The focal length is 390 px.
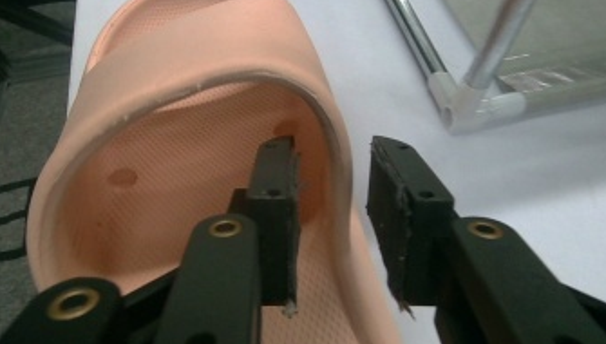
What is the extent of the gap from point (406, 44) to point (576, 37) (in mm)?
91

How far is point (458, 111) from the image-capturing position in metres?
0.17

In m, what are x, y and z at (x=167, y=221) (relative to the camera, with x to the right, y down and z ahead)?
(-0.049, 0.018, 0.141)

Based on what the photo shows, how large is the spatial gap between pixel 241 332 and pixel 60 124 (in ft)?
3.90

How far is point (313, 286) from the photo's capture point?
0.377ft

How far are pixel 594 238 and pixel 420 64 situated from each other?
4.23 inches

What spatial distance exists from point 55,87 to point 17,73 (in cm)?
14.5

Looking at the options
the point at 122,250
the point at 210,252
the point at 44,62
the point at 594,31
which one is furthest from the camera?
the point at 44,62

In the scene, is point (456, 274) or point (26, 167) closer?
point (456, 274)

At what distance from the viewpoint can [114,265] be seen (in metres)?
0.13

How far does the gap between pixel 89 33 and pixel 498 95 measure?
21.8cm

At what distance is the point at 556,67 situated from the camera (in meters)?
0.19

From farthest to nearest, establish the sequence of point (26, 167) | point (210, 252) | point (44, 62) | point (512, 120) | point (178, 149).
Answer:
point (44, 62), point (26, 167), point (512, 120), point (178, 149), point (210, 252)

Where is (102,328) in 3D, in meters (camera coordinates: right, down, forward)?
(-0.027, 0.021, 0.053)

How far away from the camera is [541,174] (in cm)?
16.4

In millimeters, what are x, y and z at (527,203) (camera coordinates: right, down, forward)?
(91, 13, 158)

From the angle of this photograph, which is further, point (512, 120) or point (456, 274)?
point (512, 120)

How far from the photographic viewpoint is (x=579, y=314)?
5.4cm

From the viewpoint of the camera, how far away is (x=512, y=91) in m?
0.18

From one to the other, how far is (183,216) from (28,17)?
1.18m

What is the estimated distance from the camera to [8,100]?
1091mm

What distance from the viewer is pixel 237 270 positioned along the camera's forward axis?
65 millimetres
